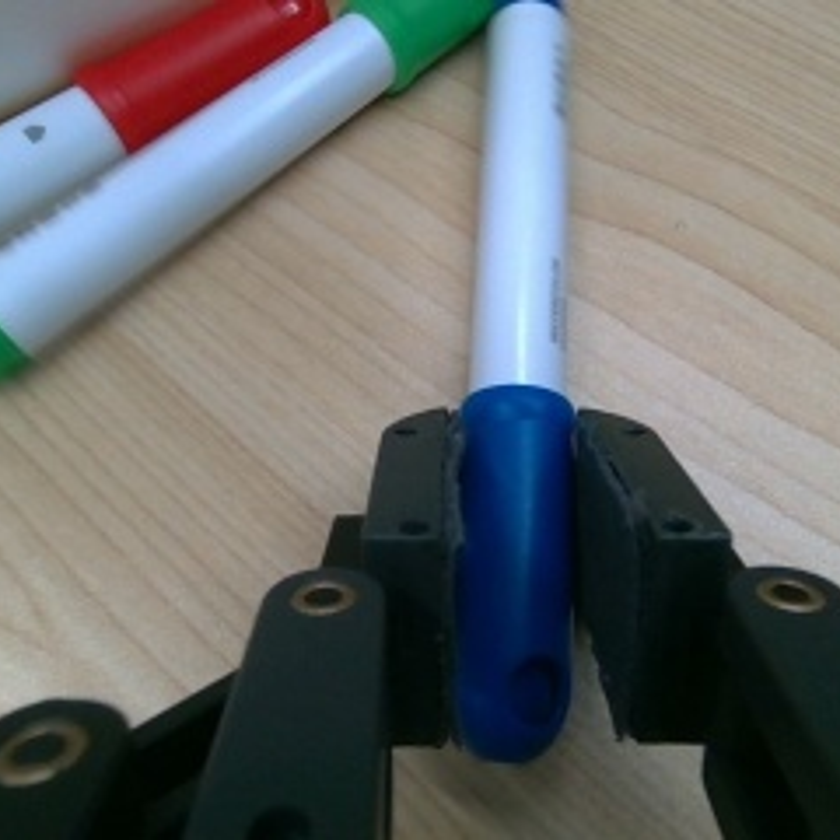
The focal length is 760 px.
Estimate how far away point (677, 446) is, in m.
0.120
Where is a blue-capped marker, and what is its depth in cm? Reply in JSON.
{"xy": [516, 477], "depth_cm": 8.7}
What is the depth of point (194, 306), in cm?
12.5
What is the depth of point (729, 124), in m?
0.149
